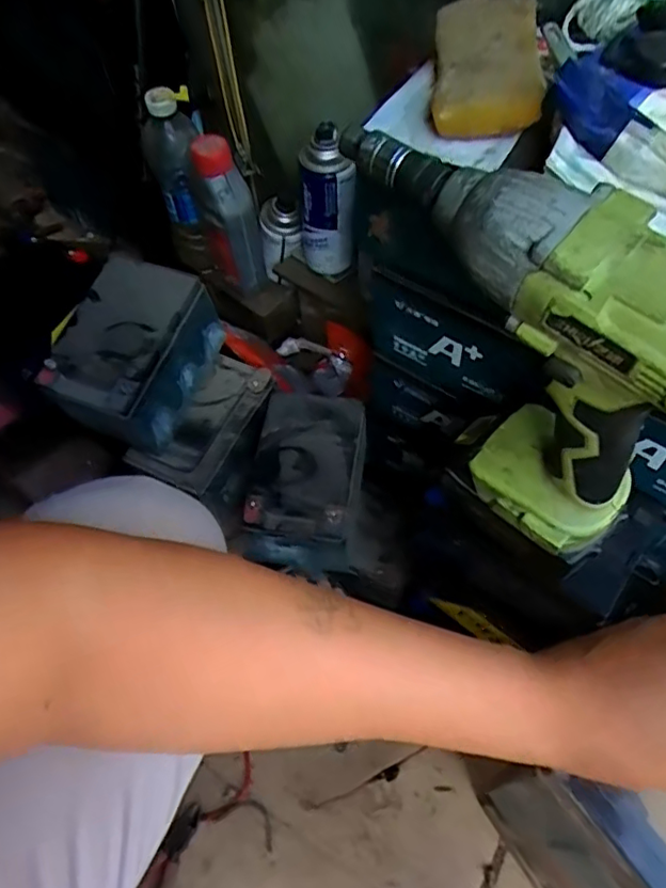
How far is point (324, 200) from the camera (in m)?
0.666
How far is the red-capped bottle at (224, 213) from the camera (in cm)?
75.3
